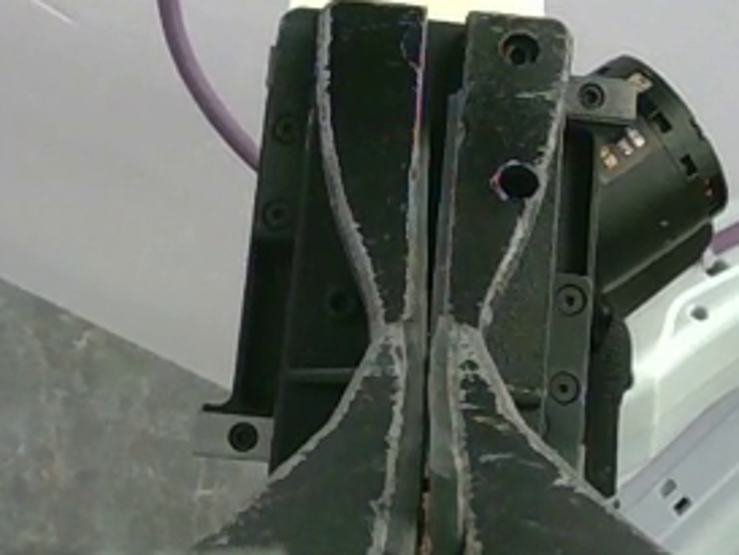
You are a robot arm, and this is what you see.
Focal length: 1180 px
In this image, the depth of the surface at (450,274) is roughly 7.6 in.
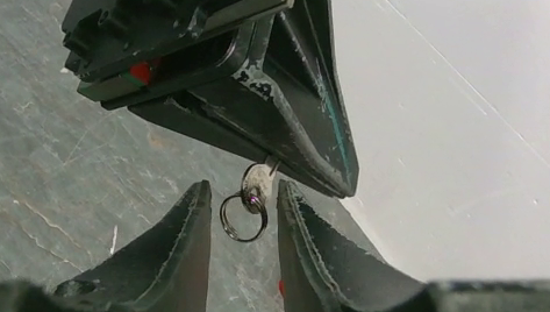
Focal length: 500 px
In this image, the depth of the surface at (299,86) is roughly 6.1 in.
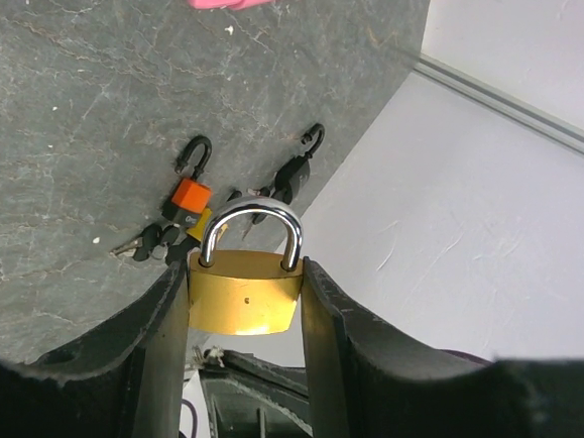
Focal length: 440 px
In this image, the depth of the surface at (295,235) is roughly 5.5 in.
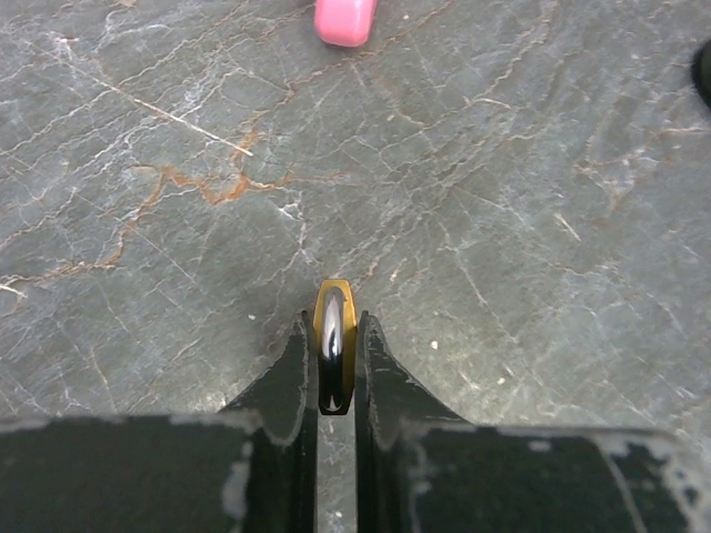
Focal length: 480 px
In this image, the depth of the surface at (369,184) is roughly 6.8 in.
